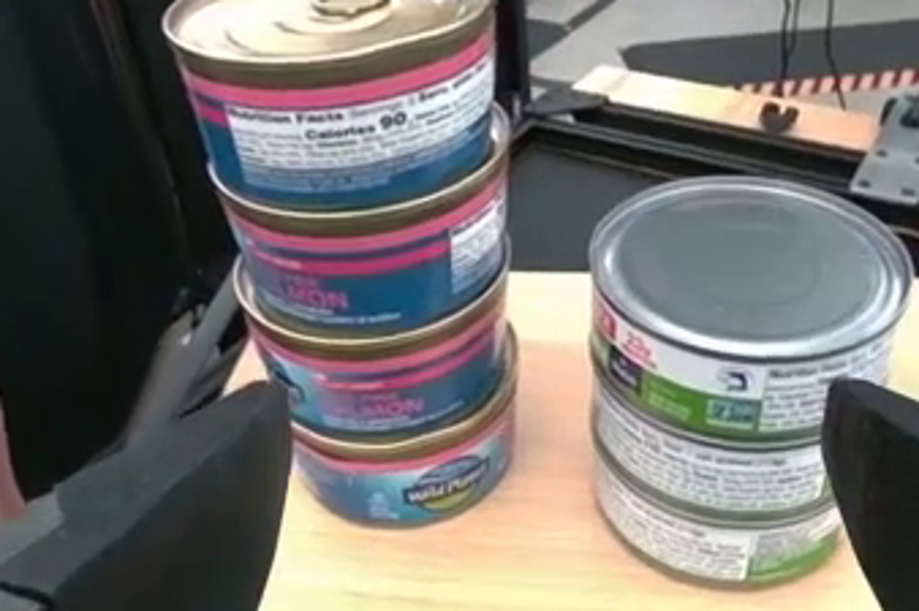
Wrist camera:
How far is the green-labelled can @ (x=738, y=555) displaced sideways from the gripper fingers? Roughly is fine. I'd say 7 centimetres right.
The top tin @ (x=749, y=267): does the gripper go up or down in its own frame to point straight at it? To aim directly at the top tin @ (x=749, y=267), the end effector must shift, in its own frame, down.
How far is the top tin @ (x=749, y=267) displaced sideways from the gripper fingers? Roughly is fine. I'd say 7 centimetres right.
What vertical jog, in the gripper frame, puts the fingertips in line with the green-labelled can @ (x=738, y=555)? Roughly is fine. Looks like 11 centimetres down.
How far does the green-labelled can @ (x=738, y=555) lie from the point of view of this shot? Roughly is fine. Roughly 26 centimetres.
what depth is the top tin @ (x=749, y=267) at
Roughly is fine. The camera is 25 centimetres from the top tin @ (x=749, y=267).
